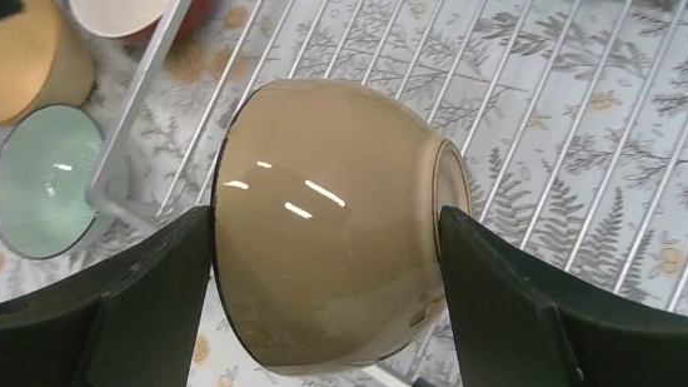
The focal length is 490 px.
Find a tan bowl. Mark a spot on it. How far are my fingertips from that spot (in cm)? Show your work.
Where the fingertips would meet: pixel (327, 219), depth ≈ 14.9 cm
Tan bowl: pixel (335, 180), depth ≈ 14.1 cm
Forward = object depth − fingertip depth = 14.1 − 14.9 = -0.8 cm
Right of the fingertips ≈ 0.3 cm
Down from the fingertips ≈ -1.2 cm
Straight-line distance = √(forward² + right² + down²) = √((-0.8)² + 0.3² + (-1.2)²) = 1.5 cm
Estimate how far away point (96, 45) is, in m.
0.434
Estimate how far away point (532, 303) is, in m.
0.077
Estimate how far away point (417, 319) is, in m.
0.157
